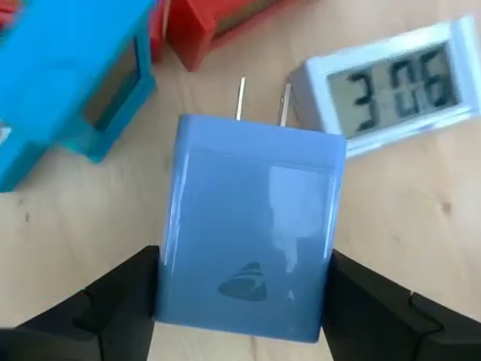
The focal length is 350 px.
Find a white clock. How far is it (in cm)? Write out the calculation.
Location: (395, 87)
Edges: (378, 42), (404, 137)
Apparent size = sqrt((404 - 378)**2 + (137 - 42)**2) = 98 px
Real size ~ 3.3 cm
Depth = focal length * real size / apparent size = 350 * 3.3 / 98 = 11.8 cm
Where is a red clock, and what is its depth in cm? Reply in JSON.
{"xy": [205, 21], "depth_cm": 9.1}
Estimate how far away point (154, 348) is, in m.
0.124
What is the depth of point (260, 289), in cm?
8.7
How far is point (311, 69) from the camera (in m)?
0.115
